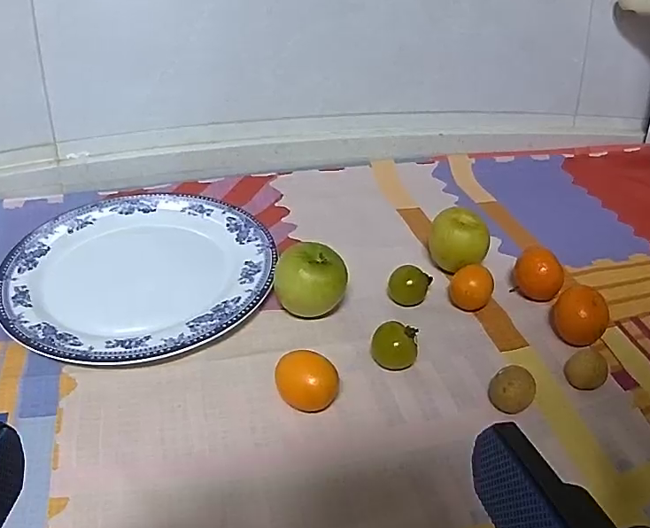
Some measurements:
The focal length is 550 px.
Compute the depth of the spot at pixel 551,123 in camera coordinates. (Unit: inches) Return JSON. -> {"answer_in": 23.6}
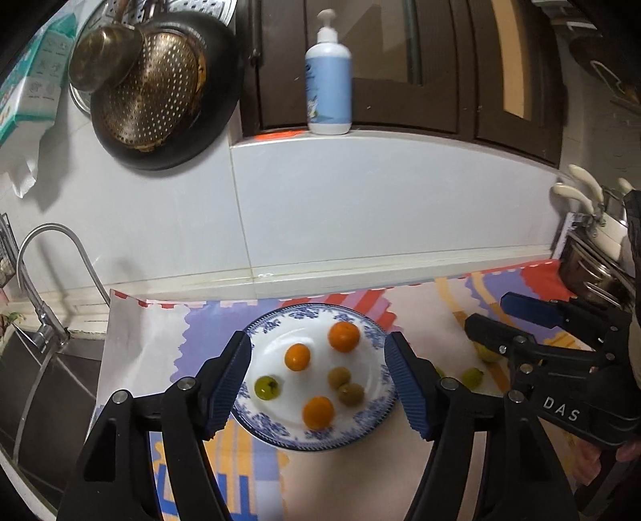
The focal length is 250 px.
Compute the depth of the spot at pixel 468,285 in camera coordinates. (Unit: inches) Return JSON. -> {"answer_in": 15.7}
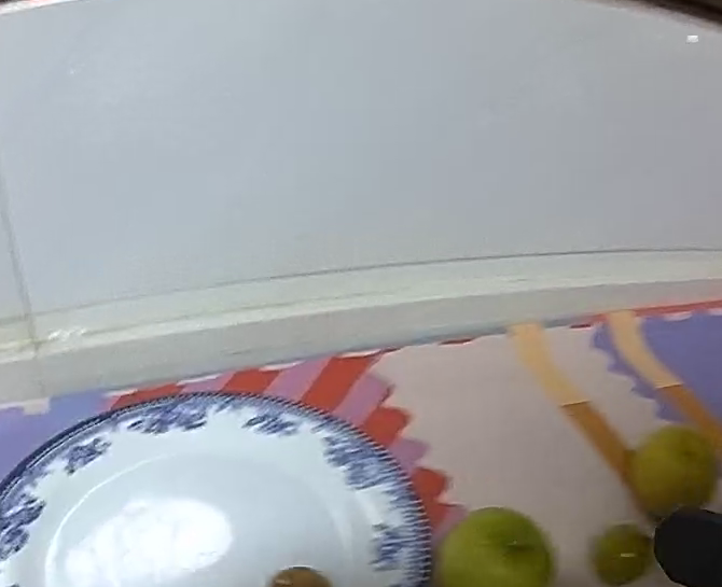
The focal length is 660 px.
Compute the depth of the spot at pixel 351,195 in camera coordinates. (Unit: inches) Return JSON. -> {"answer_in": 15.7}
